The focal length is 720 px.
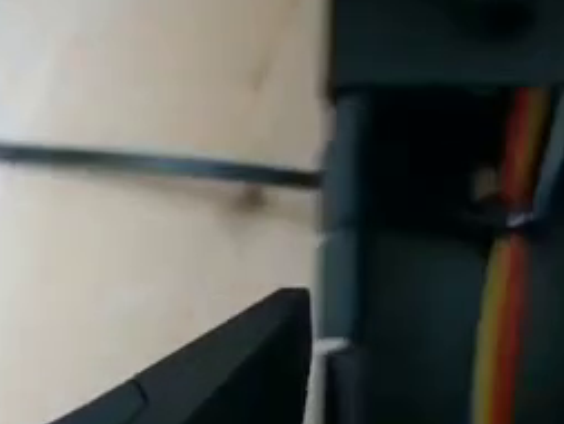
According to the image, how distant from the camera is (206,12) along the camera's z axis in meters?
0.164

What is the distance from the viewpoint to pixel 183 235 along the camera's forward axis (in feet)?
0.497

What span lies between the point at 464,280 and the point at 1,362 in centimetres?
9.2

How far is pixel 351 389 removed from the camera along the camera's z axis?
0.091 meters

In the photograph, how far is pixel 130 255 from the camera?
15.3 centimetres

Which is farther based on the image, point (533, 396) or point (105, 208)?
point (105, 208)

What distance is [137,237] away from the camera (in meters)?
0.154

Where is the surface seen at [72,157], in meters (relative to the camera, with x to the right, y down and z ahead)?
(-0.041, -0.011, 0.161)

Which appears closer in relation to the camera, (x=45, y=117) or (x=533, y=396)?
(x=533, y=396)

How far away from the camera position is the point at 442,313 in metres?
0.111

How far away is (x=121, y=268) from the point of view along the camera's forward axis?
0.500 ft

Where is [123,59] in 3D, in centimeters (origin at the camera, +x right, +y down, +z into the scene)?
(-3.2, -3.3, 16.5)

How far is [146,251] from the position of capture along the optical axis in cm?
15.2

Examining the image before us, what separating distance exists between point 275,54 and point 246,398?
0.309ft

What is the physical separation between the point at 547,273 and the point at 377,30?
49mm

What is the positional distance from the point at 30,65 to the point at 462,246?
0.105m

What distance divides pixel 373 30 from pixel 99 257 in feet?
0.279

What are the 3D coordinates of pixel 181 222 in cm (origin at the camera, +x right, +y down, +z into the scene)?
(-1.9, 0.2, 15.2)

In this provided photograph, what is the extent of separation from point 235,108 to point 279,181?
1.9 cm

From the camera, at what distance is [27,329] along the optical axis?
0.153 metres
